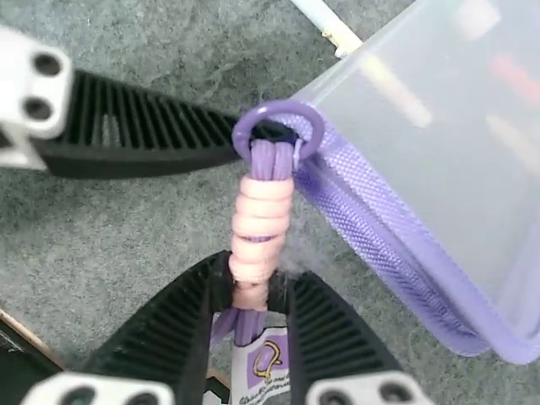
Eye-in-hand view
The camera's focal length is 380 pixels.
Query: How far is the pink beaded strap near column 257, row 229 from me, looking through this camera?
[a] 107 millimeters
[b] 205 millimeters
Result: [a]
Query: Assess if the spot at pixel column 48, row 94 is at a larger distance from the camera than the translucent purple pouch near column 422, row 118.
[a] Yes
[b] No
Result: [b]
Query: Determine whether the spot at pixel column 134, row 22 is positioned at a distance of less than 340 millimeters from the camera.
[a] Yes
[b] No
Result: [a]
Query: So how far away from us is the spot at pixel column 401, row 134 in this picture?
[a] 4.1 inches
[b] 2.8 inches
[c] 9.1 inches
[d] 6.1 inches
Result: [c]
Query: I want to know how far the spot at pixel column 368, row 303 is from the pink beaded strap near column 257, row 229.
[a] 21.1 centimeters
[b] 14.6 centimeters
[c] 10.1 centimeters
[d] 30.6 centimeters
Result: [b]
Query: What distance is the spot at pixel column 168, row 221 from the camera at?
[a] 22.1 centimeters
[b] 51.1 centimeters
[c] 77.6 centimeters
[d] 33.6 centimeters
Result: [a]
